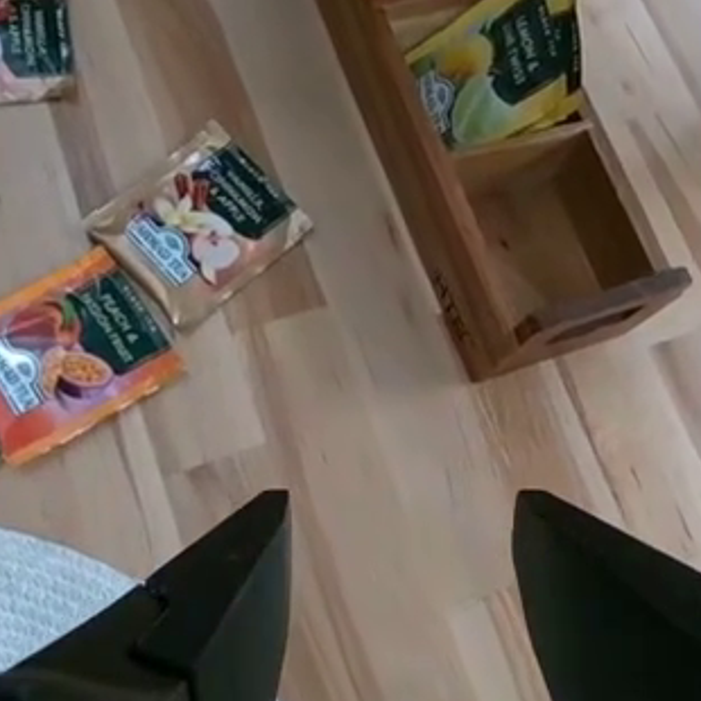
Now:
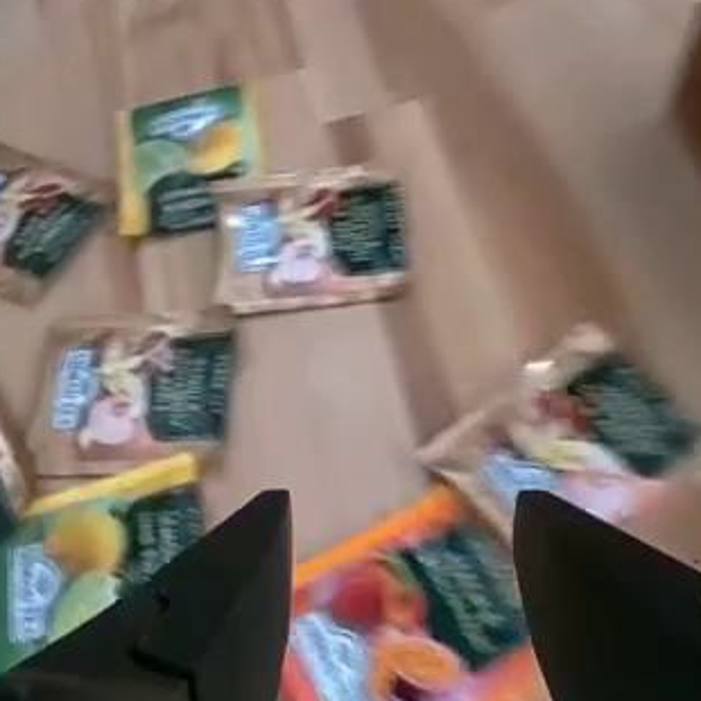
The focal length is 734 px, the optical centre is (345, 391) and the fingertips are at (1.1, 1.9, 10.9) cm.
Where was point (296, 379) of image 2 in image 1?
out of view
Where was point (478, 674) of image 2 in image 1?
[121, 374]
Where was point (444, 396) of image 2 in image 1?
[103, 179]
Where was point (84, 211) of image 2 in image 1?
out of view
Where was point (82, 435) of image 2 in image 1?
out of view
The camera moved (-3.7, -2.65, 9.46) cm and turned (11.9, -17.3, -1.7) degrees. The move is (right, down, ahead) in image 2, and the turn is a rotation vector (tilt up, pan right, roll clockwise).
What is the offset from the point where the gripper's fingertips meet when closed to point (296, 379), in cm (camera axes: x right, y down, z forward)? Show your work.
Match in image 1: out of view, so can't triangulate
Depth ≈ 26.4 cm
Right of the camera = (x - centre x) · depth / focal length = (296 - 345) · 26.4 / 734 = -1.8 cm
Down from the camera = (y - centre y) · depth / focal length = (379 - 391) · 26.4 / 734 = -0.4 cm
From the fingertips = (right, down, depth) - fingertips = (-1.8, -0.4, 26.4) - (1.1, 1.9, 10.9) = (-2.9, -2.3, 15.5) cm
Would closing now pinch that exact spot? no
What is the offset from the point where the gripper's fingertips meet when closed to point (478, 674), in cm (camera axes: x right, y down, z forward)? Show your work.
Match in image 1: (121, 374)
Lens distortion: small
Corrected for the turn = (121, 374) rotated by (-11.9, 17.3, 1.7) degrees = (347, 523)
Disparity in y = 523 - 674 = -151 px
Pixels from centre = 523 - 391 = 132 px
Depth = (focal length · move down - pixels from centre · move ahead) / disparity = (734 · (-2.65) - 132 · 9.46) / (-151) = (-1945.1 - 1248.72) / (-151) = -3193.82 / (-151) = 21.2 cm
Right of the camera = (x - centre x) · depth / focal length = (478 - 345) · 21.2 / 734 = 3.8 cm
Down from the camera = (y - centre y) · depth / focal length = (674 - 391) · 21.2 / 734 = 8.2 cm
From the fingertips = (right, down, depth) - fingertips = (3.8, 8.2, 21.2) - (1.1, 1.9, 10.9) = (2.7, 6.3, 10.3) cm
Would closing now pinch that exact spot? no
